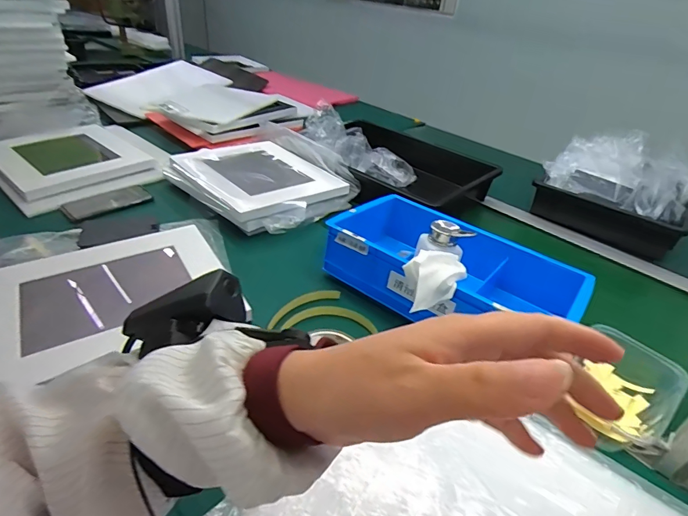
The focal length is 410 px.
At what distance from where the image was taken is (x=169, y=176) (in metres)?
0.828

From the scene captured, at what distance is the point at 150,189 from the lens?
81.7 centimetres

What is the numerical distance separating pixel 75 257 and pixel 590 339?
0.658 metres

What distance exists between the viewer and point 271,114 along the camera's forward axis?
41.87 inches

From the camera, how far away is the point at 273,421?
0.180 m

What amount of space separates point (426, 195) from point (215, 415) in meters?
0.873

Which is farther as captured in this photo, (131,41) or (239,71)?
(131,41)

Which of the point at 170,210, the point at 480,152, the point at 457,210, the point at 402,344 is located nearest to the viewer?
the point at 402,344

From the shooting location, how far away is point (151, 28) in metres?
2.122

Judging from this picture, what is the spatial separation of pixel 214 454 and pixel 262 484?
0.099 ft

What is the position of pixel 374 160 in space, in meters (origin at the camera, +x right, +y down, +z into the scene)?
(0.070, -0.224, 0.938)

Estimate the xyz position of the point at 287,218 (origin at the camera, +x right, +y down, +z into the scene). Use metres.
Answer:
(-0.104, -0.072, 0.748)

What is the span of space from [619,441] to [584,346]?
363mm

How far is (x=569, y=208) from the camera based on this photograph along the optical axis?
87.7cm

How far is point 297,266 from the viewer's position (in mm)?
796

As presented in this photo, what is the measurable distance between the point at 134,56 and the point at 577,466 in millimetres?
2042

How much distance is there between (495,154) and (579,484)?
1.314 metres

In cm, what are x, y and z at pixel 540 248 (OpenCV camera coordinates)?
(48.3, -2.4, 100.3)

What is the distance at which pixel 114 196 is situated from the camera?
80.4cm

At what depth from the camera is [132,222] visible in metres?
0.737

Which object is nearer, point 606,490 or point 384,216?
point 606,490

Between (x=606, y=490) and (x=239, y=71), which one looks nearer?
(x=606, y=490)

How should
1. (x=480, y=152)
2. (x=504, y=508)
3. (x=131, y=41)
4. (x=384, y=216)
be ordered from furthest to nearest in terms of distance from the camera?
(x=131, y=41) → (x=480, y=152) → (x=384, y=216) → (x=504, y=508)
